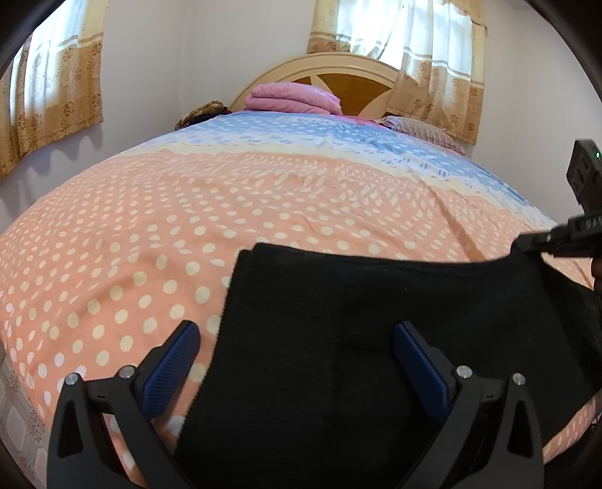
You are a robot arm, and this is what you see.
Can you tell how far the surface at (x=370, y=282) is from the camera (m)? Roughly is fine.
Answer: ~0.12 metres
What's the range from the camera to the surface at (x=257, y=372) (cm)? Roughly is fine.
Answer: ~8 centimetres
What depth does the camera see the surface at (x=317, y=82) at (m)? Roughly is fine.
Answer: ~1.35 metres
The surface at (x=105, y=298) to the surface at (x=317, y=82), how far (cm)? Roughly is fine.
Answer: ~183 centimetres
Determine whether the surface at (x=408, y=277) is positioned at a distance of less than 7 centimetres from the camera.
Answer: no
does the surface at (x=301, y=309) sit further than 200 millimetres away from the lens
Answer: no
